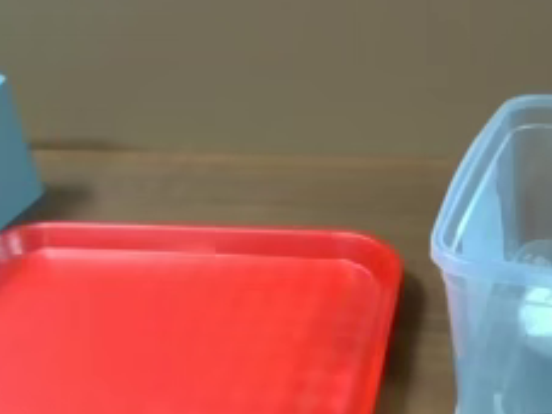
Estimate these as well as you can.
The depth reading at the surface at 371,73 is 0.610 meters.
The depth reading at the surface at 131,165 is 0.685 meters.
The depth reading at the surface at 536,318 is 0.287 meters.
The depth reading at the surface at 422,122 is 0.615 meters.
